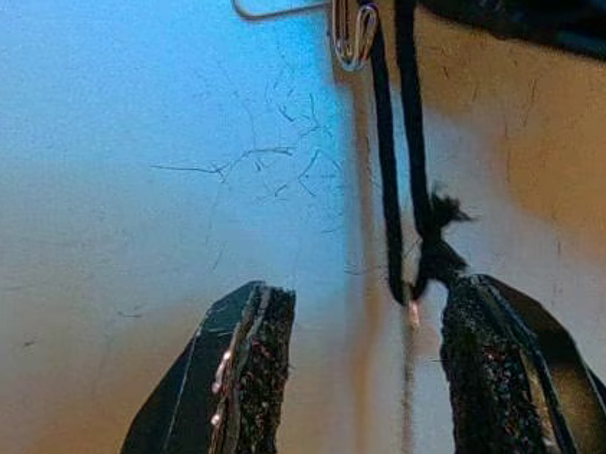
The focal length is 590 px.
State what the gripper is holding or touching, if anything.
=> Nothing gripped; a cord knot is by the right jaw
What's the camera depth reading for the surface at [590, 386]?
=> approximately 0.071m
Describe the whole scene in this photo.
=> An open pair of dark, rough-padded gripper jaws is over a pale, shiny surface scattered with fine dark strands. A knotted black cord hangs down near the right jaw, with a bent silver metal wire at the top of the view. A dark object is partly visible in the top right corner.
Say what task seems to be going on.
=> Apparently handling a cord loop
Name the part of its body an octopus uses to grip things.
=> An octopus grips things with the suckers on its arms.
How far is the surface at [284, 193] from where the picture was taken?
=> approximately 0.129m
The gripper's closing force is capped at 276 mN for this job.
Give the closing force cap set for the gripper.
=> 276 mN
